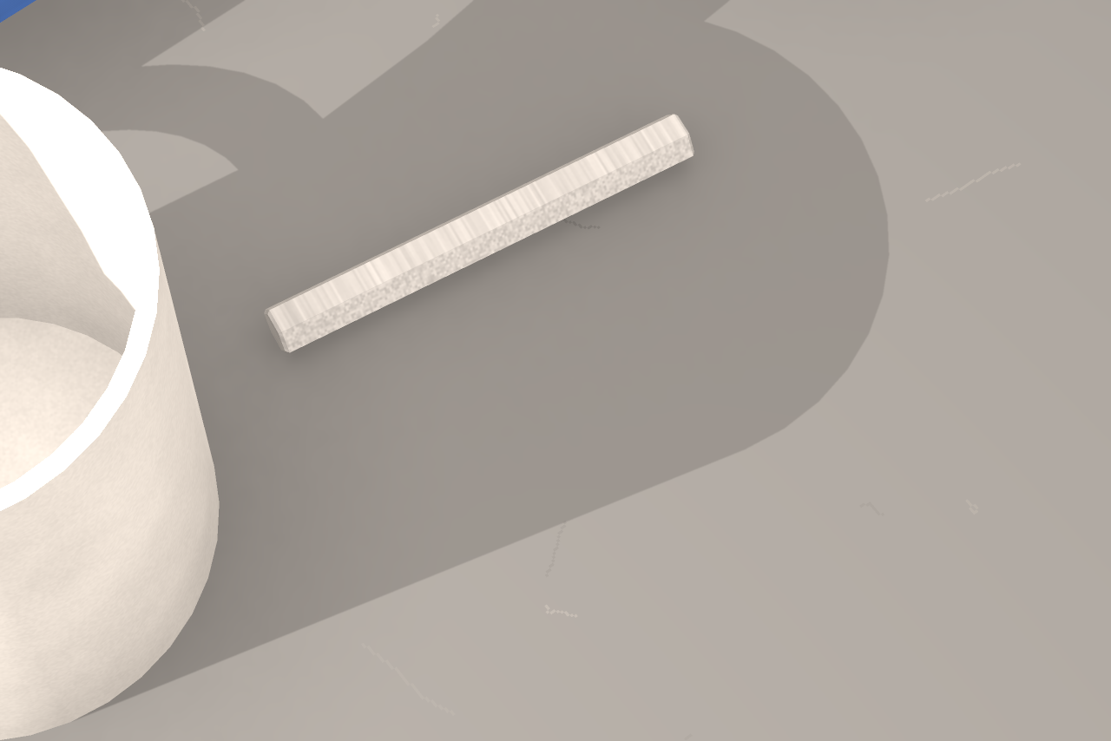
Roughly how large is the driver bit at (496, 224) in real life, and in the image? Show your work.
Actual size ≈ 8.0 cm
Edge pixels: (272, 333), (687, 132)
Size in the image = sqrt((687 - 272)^2 + (333 - 132)^2) = 461 px
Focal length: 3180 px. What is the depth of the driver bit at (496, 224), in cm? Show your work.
Distance = focal length * actual size / size in the image = 3180 * 8.0 / 461 = 55.2 cm
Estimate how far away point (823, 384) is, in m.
0.535
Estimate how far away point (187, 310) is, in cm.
54.1
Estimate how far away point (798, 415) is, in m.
0.533
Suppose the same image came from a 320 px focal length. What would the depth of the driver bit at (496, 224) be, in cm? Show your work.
Distance = focal length * actual size / size in the image = 320 * 8.0 / 461 = 5.6 cm
